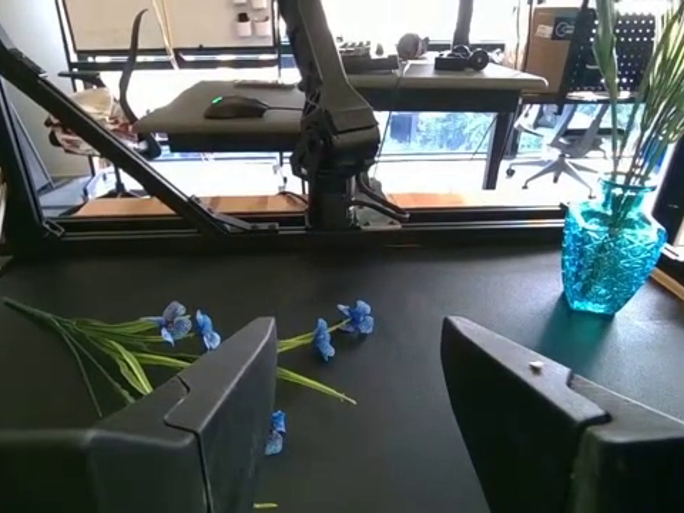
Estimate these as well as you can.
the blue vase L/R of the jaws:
Right.
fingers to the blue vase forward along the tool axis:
28.9 centimeters.
